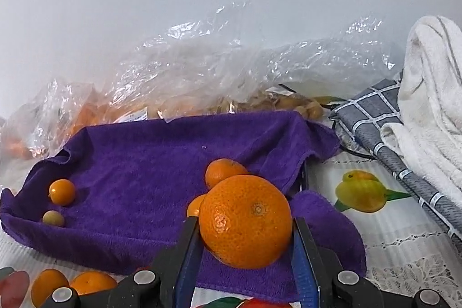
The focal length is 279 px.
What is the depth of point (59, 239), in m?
0.200
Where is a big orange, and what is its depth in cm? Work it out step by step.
Pixel: (245, 221)
Opposite edges: (198, 221), (292, 221)
Span in pixels = 292 - 198 = 94 px
Physical span ≈ 3.7 cm
Distance from the camera = focal length · physical span / span in pixels = 279 · 3.7 / 94 = 11.0 cm
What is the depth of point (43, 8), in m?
0.379
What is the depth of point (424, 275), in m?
0.161
